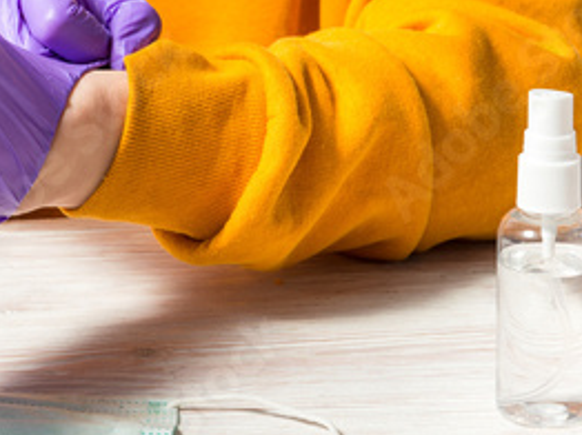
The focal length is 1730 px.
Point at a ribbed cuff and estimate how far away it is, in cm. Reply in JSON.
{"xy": [183, 143], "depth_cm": 62.7}
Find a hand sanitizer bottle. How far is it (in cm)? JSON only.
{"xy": [547, 276], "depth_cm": 55.9}
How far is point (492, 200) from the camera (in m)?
0.693
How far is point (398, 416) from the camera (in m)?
0.556
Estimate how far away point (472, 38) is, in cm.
70.8
